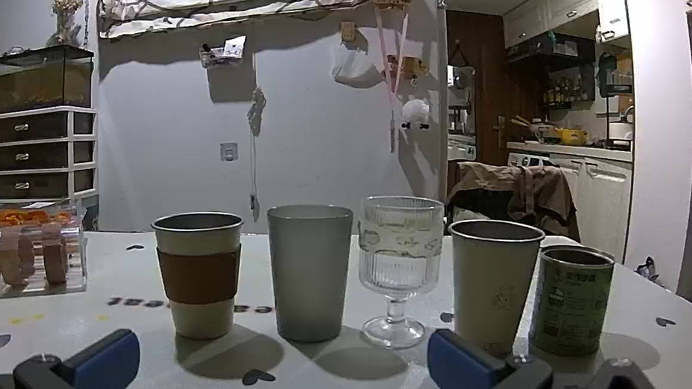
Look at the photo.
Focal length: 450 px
Operator: If your gaze crosses the photo side to side and lands on the beige cup seen at <198, 245> later than the grey tumbler seen at <308, 237>, which edge is it heading toward, right or left?
Robot: Left.
Operator: Does moving the green can seen at <573, 288> a short way to the left in the image take it farther from the beige cup seen at <198, 245>?
Robot: No.
Operator: With zero at the image's left edge, would a horizontal ruler reading at the grey tumbler seen at <308, 237> exceed one at the green can seen at <573, 288>?
Robot: No.
